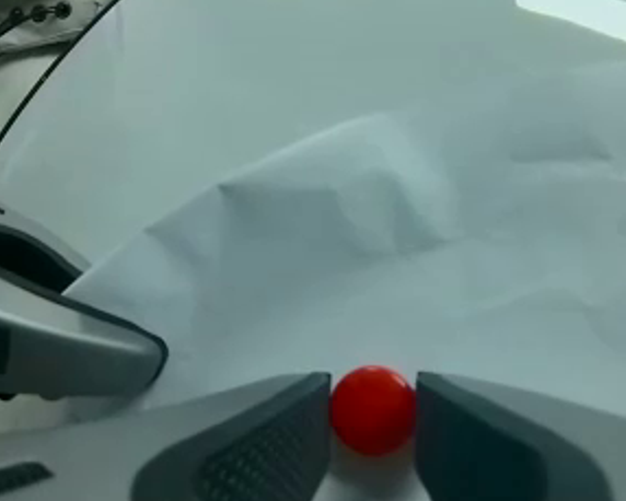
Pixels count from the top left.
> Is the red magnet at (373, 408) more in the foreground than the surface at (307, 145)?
yep
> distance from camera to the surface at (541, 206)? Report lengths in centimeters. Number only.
10.5
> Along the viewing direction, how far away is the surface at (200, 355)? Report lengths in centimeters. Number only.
14.2
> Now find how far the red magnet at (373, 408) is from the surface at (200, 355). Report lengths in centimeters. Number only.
7.6
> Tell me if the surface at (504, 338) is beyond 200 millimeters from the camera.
nope
